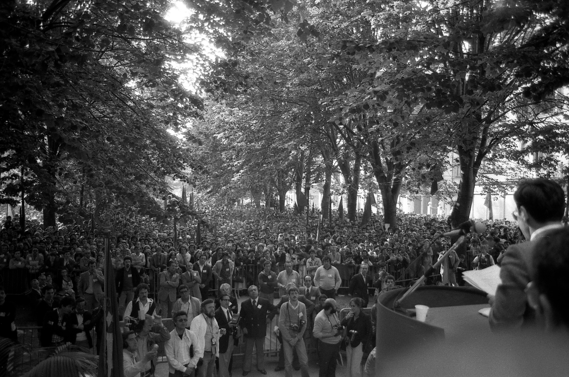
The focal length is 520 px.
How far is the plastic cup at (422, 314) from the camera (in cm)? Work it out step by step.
Edges: (421, 304), (421, 321)
Actual span across the line of sight: about 8.3 cm
Span in the image = 321 - 304 = 17 px
Depth = focal length * actual span / span in the image = 520 * 8.3 / 17 = 253.9 cm
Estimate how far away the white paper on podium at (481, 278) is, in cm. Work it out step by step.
Edges: (463, 278), (500, 279)
Actual span across the line of sight: about 16.6 cm
Span in the image = sqrt((500 - 463)^2 + (279 - 278)^2) = 37 px
Depth = focal length * actual span / span in the image = 520 * 16.6 / 37 = 233.3 cm
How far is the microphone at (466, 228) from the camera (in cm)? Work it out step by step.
Edges: (443, 233), (485, 228)
Actual span across the line of sight: about 21.6 cm
Span in the image = sqrt((485 - 443)^2 + (233 - 228)^2) = 42 px
Depth = focal length * actual span / span in the image = 520 * 21.6 / 42 = 267.4 cm
